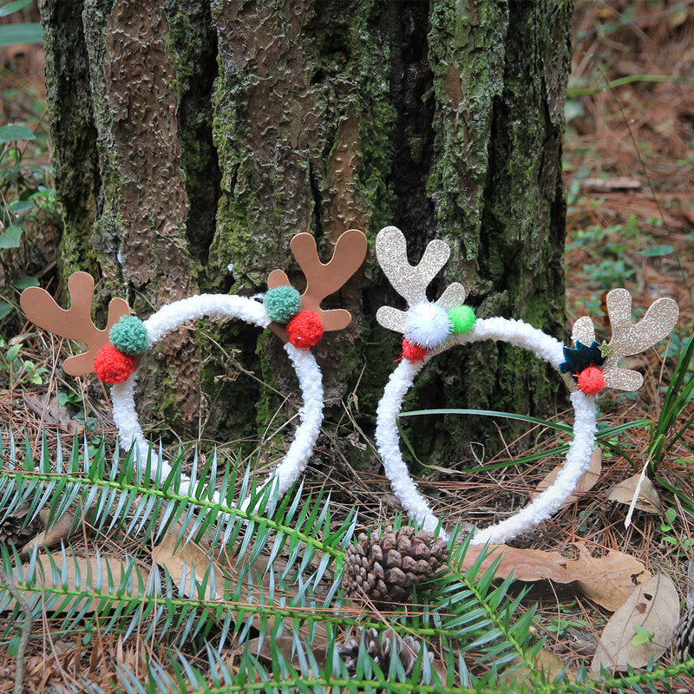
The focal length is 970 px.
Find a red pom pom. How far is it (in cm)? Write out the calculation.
Pixel: (113, 365)
Endpoints: (94, 359), (134, 370)
Size in pixels = sqrt((134 - 94)^2 + (370 - 359)^2) = 41 px
True size ≈ 2.9 cm
Depth = focal length * true size / size in pixels = 970 * 2.9 / 41 = 68.6 cm
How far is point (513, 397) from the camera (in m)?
0.76
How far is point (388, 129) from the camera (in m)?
0.69
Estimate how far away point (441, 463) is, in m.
0.75
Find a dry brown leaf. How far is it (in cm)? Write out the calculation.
Pixel: (560, 567)
Endpoints: (465, 555), (649, 578)
Size in pixels = sqrt((649 - 465)^2 + (578 - 555)^2) = 185 px
True size ≈ 12.4 cm
Depth = focal length * true size / size in pixels = 970 * 12.4 / 185 = 65.0 cm
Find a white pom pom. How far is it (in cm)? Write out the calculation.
Pixel: (427, 324)
Endpoints: (419, 304), (435, 346)
Size in pixels = sqrt((435 - 419)^2 + (346 - 304)^2) = 45 px
True size ≈ 3.2 cm
Depth = focal length * true size / size in pixels = 970 * 3.2 / 45 = 69.0 cm
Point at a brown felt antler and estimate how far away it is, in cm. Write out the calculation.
Pixel: (73, 318)
Endpoints: (29, 287), (104, 344)
Size in pixels = sqrt((104 - 29)^2 + (344 - 287)^2) = 94 px
True size ≈ 6.8 cm
Depth = focal length * true size / size in pixels = 970 * 6.8 / 94 = 70.2 cm
